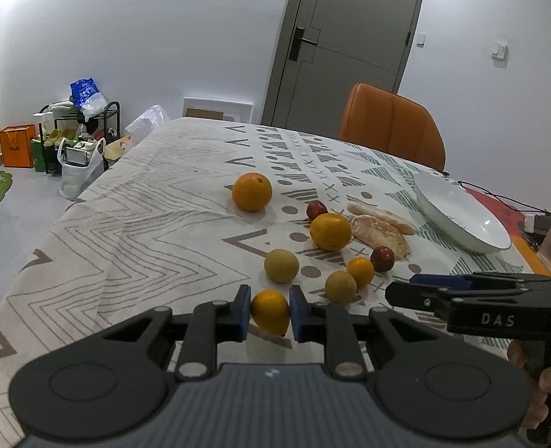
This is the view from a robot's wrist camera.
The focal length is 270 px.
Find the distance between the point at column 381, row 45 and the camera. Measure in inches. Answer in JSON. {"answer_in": 55.2}
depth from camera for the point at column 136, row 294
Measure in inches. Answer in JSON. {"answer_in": 6.9}
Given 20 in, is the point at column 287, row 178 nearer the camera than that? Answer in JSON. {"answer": true}
